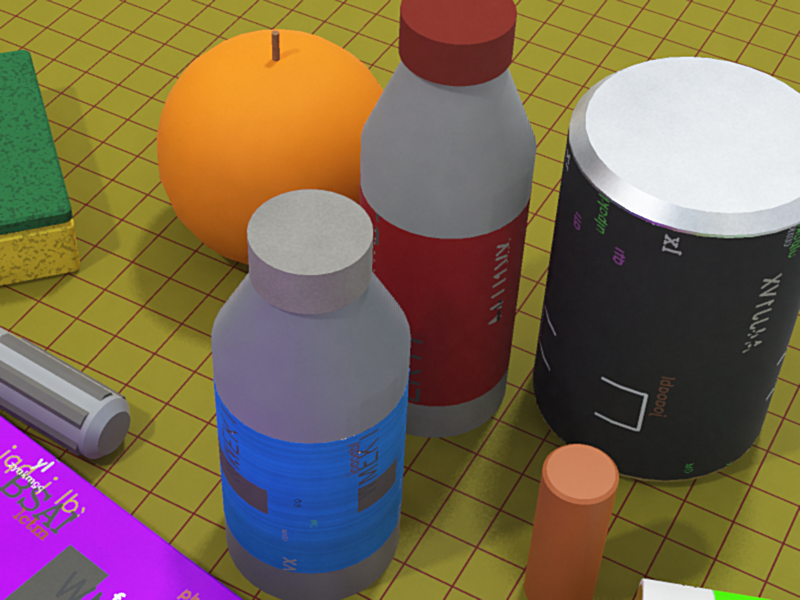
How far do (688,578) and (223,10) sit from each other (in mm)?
317

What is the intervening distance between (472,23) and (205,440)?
16.2 centimetres

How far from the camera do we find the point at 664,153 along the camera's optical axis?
40.5 centimetres

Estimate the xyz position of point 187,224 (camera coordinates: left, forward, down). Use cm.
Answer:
(7.0, 50.2, -2.5)

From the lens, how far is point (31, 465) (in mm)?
431

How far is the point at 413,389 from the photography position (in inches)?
18.14

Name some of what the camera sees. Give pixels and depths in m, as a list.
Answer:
- bottle [311, 402]: 0.372 m

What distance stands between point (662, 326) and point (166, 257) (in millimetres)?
191

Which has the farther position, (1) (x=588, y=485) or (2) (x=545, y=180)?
(2) (x=545, y=180)

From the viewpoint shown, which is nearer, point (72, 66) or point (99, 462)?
point (99, 462)

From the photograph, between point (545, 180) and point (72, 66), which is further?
point (72, 66)

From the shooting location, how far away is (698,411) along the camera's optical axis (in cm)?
43.9

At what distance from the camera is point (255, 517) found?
41.0 centimetres

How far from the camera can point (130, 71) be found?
601mm

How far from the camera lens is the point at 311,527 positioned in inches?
15.98

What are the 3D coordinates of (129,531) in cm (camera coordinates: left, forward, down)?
(7.4, 41.6, 6.3)

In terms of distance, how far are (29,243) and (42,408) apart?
0.234 ft

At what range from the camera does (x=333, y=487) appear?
39.5cm
